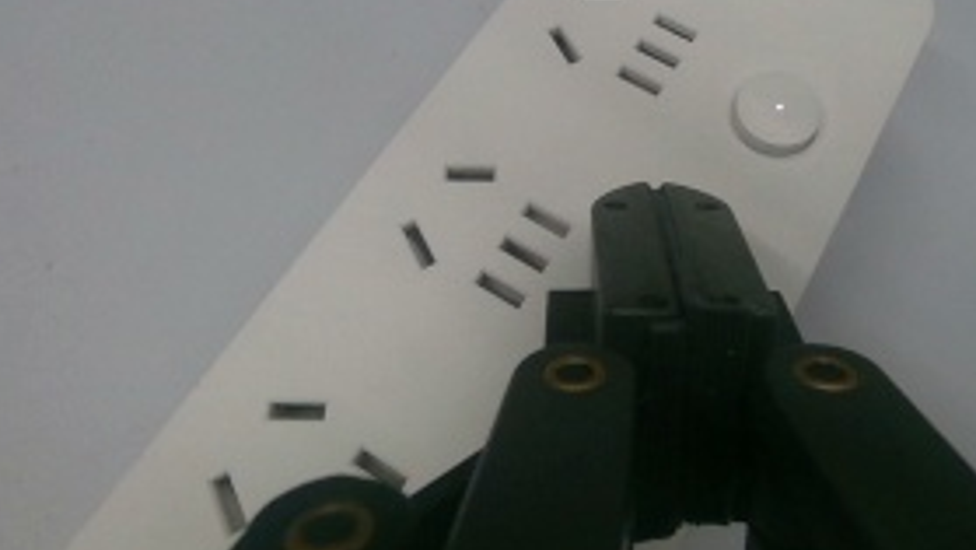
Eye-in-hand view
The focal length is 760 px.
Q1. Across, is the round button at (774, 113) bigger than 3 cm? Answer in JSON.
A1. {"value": false}

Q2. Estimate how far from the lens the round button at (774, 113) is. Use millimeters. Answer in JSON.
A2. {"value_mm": 119}

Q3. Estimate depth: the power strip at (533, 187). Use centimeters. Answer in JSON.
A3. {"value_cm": 11.4}

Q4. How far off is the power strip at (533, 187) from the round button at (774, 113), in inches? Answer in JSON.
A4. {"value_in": 1.6}

